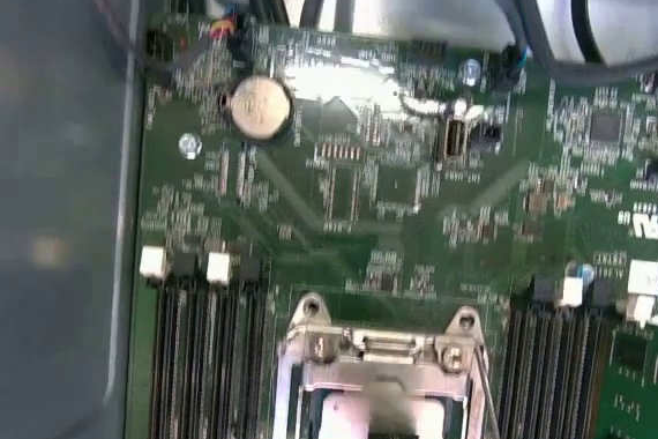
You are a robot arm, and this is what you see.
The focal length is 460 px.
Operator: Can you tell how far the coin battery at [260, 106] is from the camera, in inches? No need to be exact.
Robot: The depth is 6 inches.
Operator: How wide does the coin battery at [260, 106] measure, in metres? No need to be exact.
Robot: Roughly 0.02 metres.
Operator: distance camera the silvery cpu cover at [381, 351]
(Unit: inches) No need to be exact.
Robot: Estimated at 6 inches.
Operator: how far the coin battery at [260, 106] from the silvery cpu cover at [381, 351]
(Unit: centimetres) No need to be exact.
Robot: My estimate is 9 centimetres.
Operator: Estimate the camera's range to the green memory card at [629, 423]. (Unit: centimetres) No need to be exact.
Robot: Depth: 15 centimetres.
